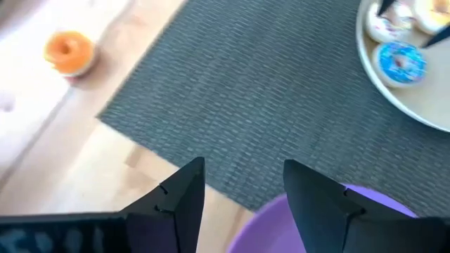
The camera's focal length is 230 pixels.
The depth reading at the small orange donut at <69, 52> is 22.9 cm.
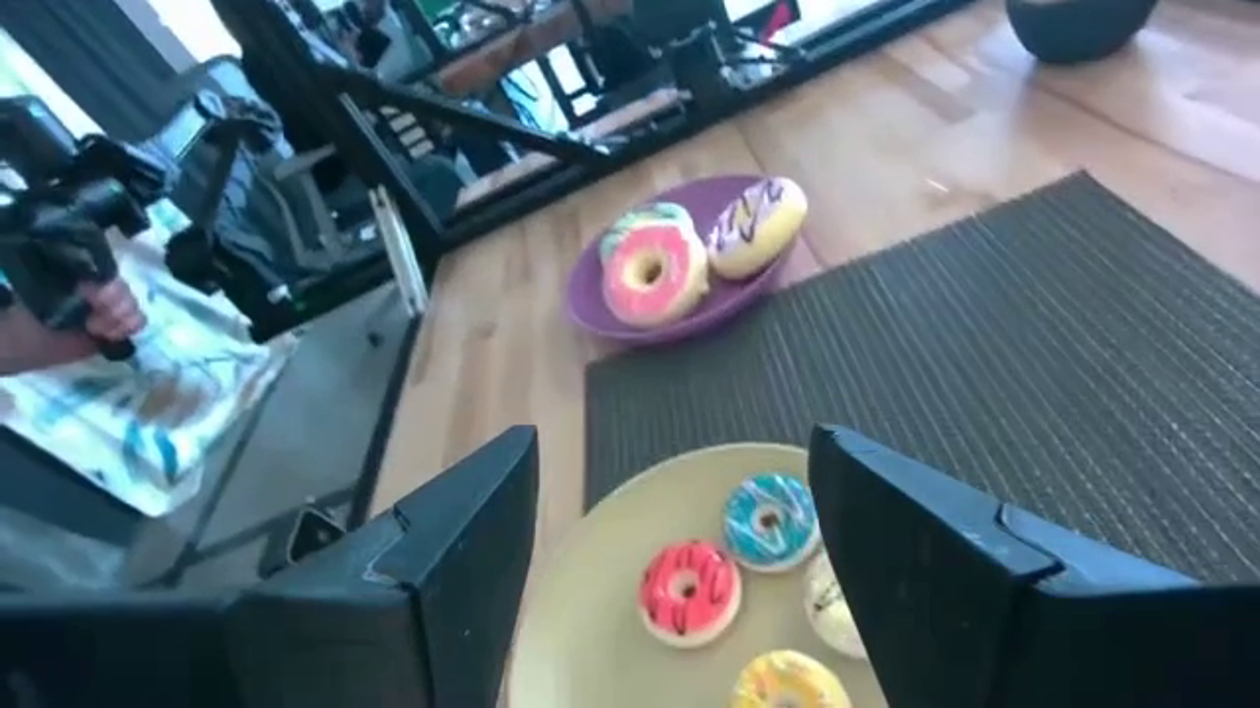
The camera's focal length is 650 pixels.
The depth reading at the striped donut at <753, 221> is 43.8 cm.
